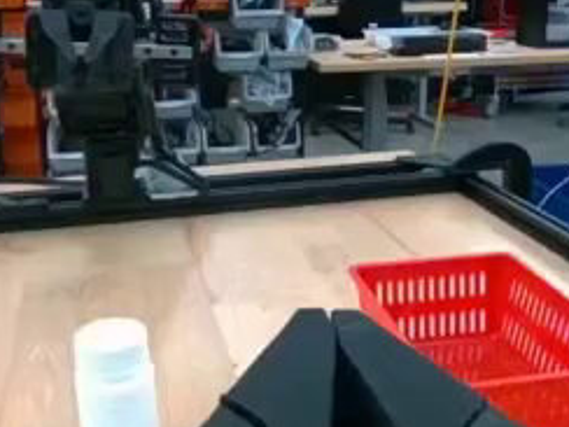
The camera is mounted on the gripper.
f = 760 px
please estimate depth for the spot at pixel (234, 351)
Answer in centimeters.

49.8 centimeters

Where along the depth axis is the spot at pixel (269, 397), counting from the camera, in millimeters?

75 millimeters

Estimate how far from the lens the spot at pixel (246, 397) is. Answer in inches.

3.0 inches

